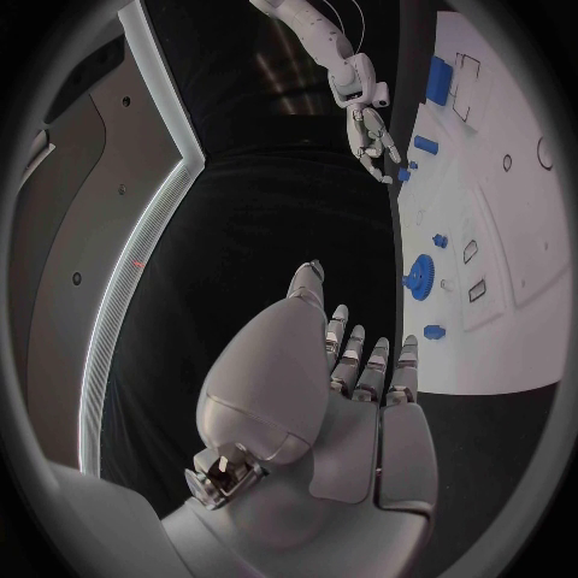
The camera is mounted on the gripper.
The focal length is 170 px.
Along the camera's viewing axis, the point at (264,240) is 0.81 metres out.
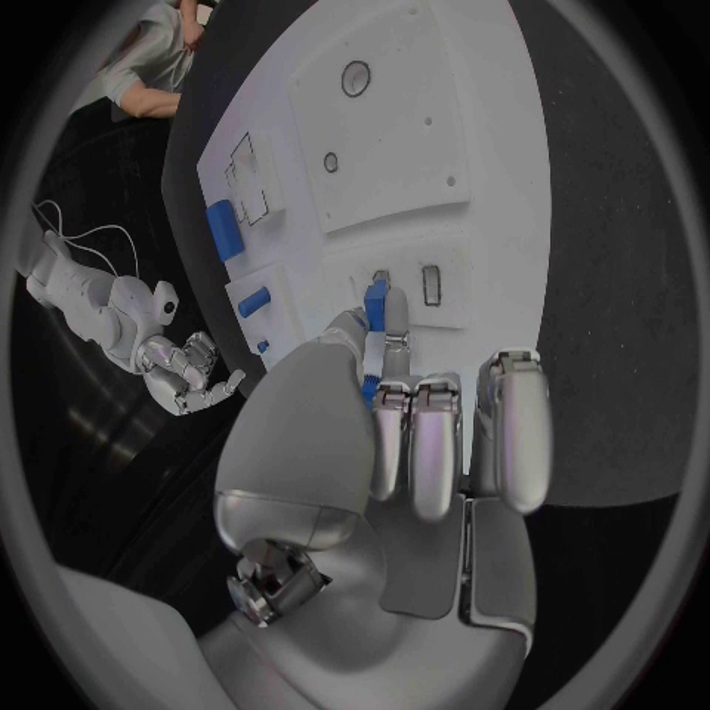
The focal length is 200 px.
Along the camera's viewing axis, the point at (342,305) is 0.17 metres out.
